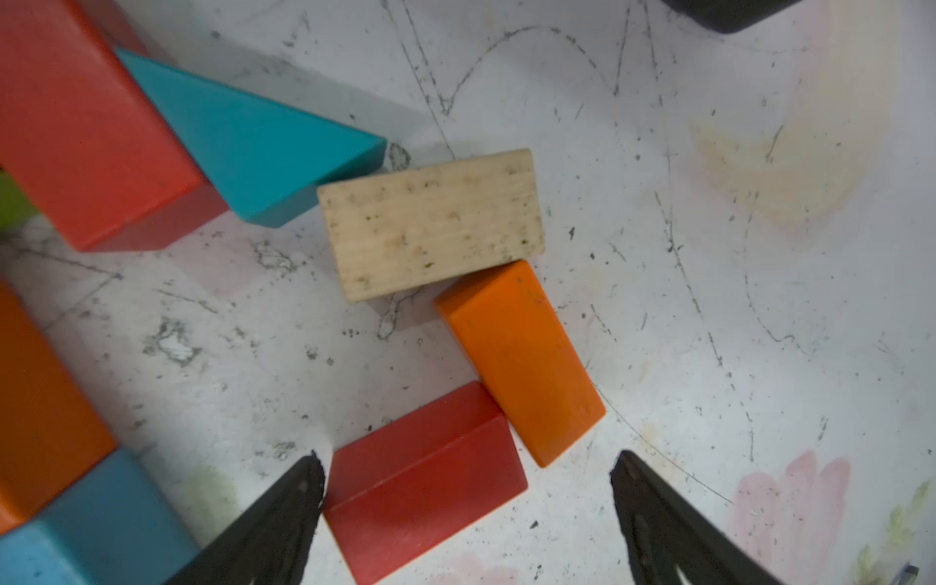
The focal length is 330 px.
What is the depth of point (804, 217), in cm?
17.2
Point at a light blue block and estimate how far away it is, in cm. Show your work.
Pixel: (268, 151)
Edge pixels: (219, 193), (253, 95)
Size in the image = sqrt((253 - 219)**2 + (193 - 95)**2) = 104 px
Real size ~ 2.2 cm
Depth = focal length * real size / size in the image = 330 * 2.2 / 104 = 7.0 cm
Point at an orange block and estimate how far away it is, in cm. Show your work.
Pixel: (495, 307)
Edge pixels: (484, 384), (565, 333)
Size in the image = sqrt((565 - 484)**2 + (384 - 333)**2) = 96 px
Real size ~ 3.0 cm
Depth = focal length * real size / size in the image = 330 * 3.0 / 96 = 10.3 cm
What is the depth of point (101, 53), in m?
0.07
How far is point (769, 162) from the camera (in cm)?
16.1
